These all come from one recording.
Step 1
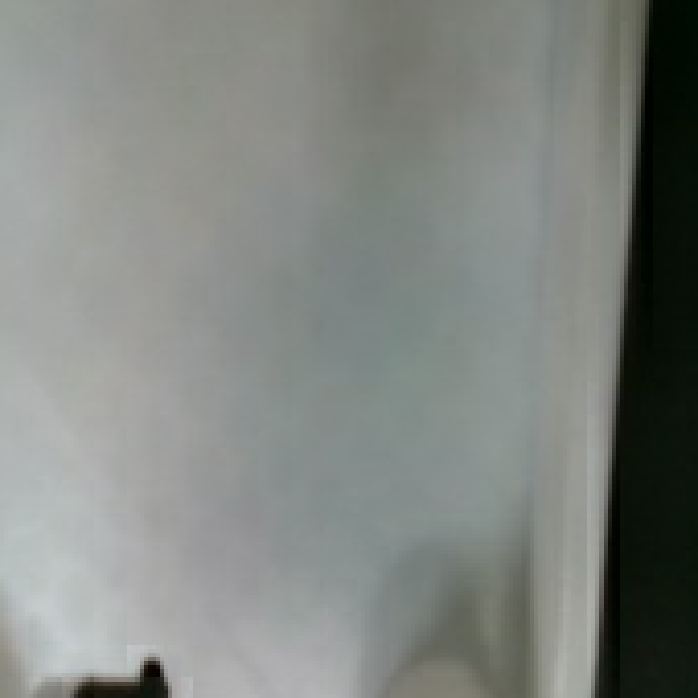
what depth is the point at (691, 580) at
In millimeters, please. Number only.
145

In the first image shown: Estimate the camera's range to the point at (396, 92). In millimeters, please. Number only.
128

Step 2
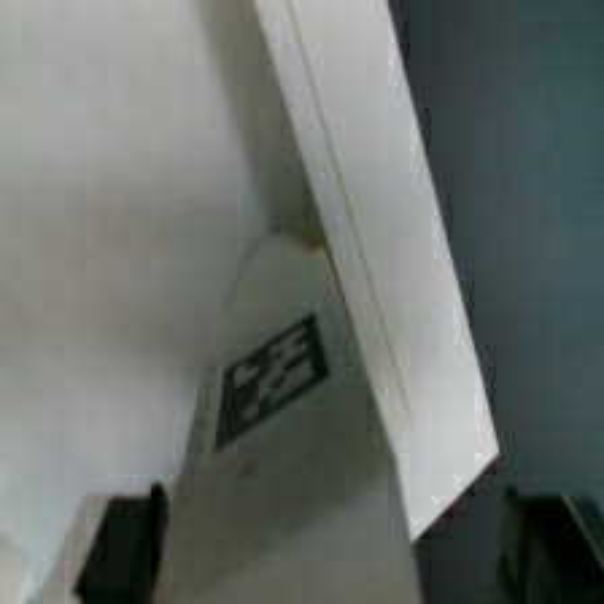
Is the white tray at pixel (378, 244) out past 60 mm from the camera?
yep

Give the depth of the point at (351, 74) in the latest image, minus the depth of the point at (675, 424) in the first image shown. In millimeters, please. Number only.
-38

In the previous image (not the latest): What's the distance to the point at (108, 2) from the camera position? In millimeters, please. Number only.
126

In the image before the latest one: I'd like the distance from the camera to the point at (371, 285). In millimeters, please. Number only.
134

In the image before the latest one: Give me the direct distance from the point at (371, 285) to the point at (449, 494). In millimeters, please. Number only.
32

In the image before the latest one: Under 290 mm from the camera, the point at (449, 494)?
yep

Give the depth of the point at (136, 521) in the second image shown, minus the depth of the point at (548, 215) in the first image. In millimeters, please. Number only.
-57

